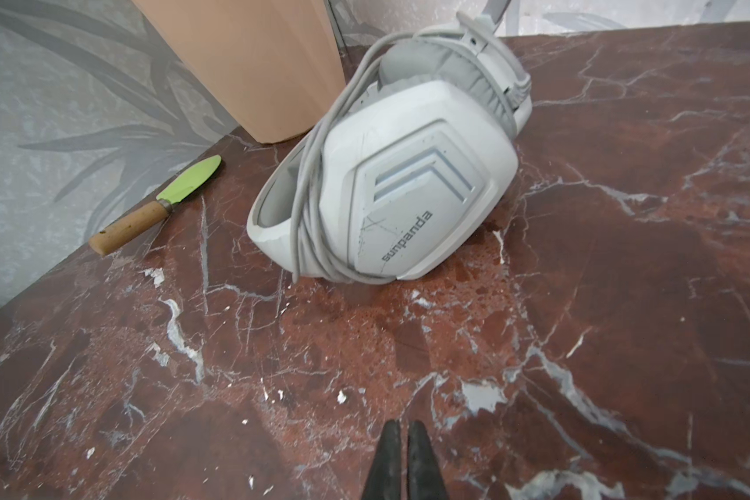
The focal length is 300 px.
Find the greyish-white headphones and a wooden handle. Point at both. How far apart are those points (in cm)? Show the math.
Greyish-white headphones: at (395, 178), depth ≈ 13.7 cm
Wooden handle: at (149, 214), depth ≈ 36.1 cm
Gap in the image plane ≈ 30.4 cm
Depth gap = 36.1 - 13.7 = 22.4 cm
Distance = √(gap in the image plane² + depth gap²) = √(30.4² + 22.4²) = 37.8 cm
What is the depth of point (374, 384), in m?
0.17
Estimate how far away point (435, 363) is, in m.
0.17
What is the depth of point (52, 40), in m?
0.39
